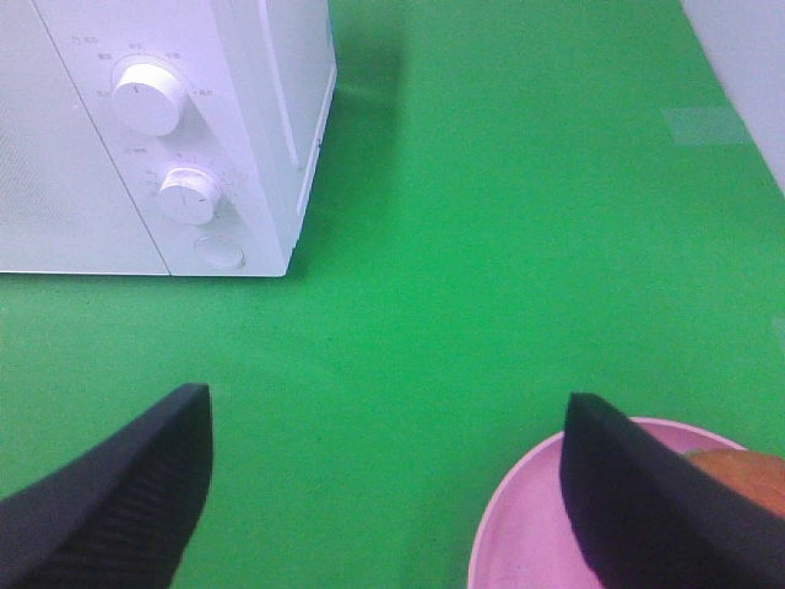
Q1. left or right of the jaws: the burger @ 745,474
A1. Right.

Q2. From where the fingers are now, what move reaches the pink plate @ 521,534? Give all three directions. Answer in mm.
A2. 77mm to the right / 194mm down / 174mm forward.

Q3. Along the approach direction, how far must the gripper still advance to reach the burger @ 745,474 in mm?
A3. 123mm.

